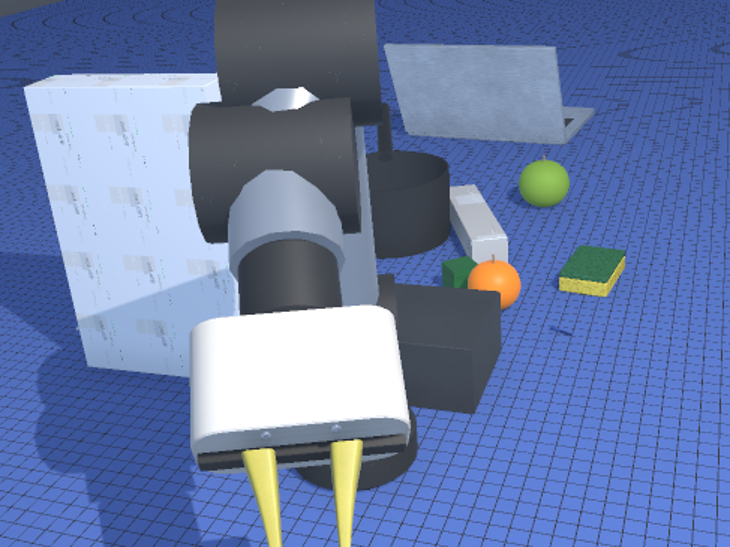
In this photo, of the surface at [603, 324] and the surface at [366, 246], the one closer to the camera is the surface at [366, 246].
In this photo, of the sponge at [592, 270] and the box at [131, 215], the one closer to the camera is the box.
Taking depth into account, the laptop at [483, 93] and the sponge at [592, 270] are 59.6 cm apart.
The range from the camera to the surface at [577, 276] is 106.7 cm.
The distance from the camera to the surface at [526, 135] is 161.1 cm.
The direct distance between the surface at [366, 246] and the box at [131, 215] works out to 33.0 cm.
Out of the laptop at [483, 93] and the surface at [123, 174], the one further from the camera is the laptop at [483, 93].
